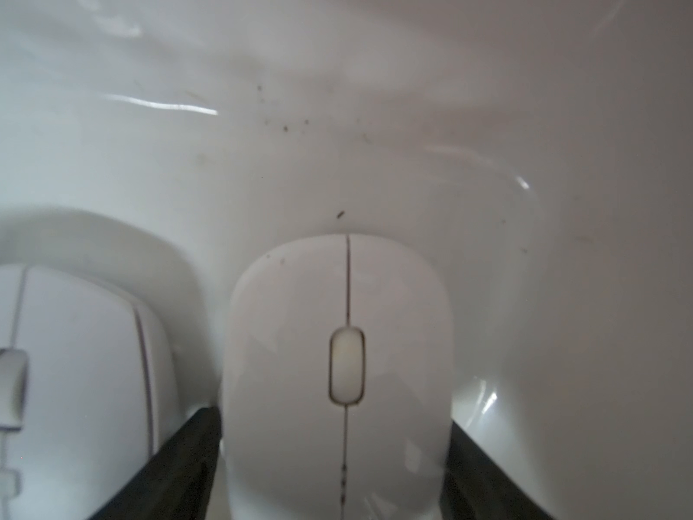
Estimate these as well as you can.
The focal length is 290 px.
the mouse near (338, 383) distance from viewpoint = 7 centimetres
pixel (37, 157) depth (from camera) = 6 centimetres
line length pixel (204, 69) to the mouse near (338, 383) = 7 centimetres
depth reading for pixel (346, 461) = 7 centimetres
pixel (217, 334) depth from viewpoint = 8 centimetres
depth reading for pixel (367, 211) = 8 centimetres
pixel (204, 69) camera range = 6 centimetres
